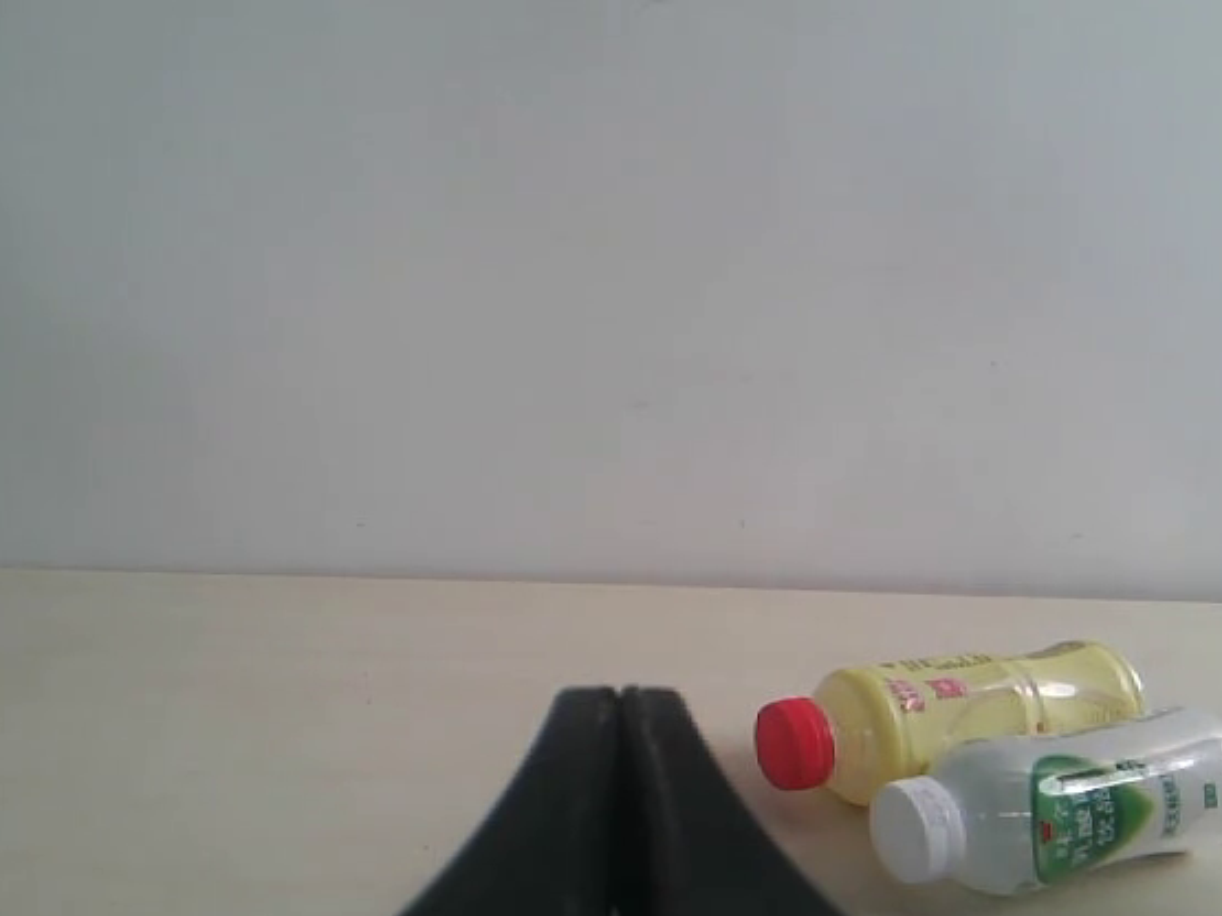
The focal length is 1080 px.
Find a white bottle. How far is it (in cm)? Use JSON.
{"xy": [1009, 815], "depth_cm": 43.6}
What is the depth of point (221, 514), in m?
0.679
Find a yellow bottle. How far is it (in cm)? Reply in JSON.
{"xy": [873, 727], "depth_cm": 48.9}
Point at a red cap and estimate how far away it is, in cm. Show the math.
Position in the image: (793, 743)
Endpoints: (794, 699), (794, 789)
Size in the image = 789 - 699 = 90 px
Physical size ≈ 4.0 cm
Distance from the camera = focal length · physical size / size in the image = 1080 · 4.0 / 90 = 48.0 cm
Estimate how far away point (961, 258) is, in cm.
69.3
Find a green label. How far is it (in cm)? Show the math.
Position in the image: (1088, 804)
Endpoints: (1089, 760), (1095, 864)
Size in the image = √((1095 - 1089)² + (864 - 760)²) = 104 px
Physical size ≈ 4.1 cm
Distance from the camera = focal length · physical size / size in the image = 1080 · 4.1 / 104 = 42.6 cm
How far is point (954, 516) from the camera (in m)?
0.761
